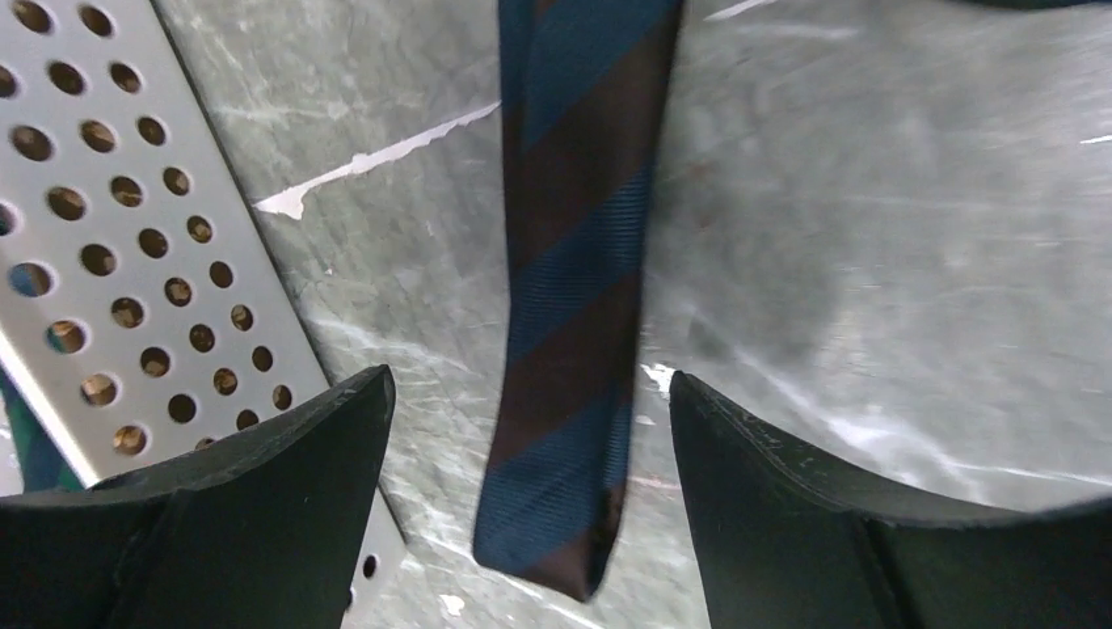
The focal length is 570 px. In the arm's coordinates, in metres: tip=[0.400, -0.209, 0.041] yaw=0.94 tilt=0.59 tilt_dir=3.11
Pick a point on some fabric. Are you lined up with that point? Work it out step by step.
Fabric: at (589, 49)
Going straight down, the gripper lands at: (559, 351)
Offset right in the image ~ 0.005 m
Offset up in the image ~ 0.081 m
Image right, in the arm's axes = (cos(yaw), sin(yaw)) = (cos(0.94), sin(0.94)) = (0.590, 0.808)
Image up, in the arm's axes = (-sin(yaw), cos(yaw)) = (-0.808, 0.590)
Move = offset right * image right + offset up * image up = 0.005 * (0.590, 0.808) + 0.081 * (-0.808, 0.590) = (-0.062, 0.052) m
New position = tip + move = (0.400, -0.209) + (-0.062, 0.052) = (0.338, -0.157) m
Length of the move = sqrt((-0.062)**2 + 0.052**2) = 0.081 m
Lined up (within 0.02 m)? 0.081 >= 0.02, so no
